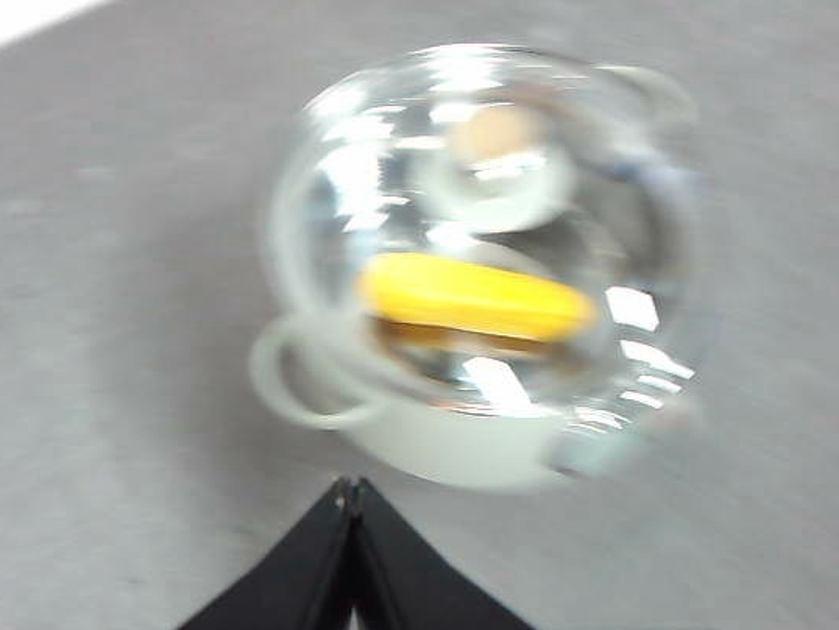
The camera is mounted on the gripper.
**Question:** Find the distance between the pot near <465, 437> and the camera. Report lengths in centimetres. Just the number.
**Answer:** 36.3

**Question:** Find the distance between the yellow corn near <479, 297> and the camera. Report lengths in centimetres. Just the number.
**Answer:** 41.8

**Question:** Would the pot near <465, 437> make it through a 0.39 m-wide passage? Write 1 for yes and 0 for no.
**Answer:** 1

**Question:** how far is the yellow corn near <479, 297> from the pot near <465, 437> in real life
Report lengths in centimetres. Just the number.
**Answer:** 9.6

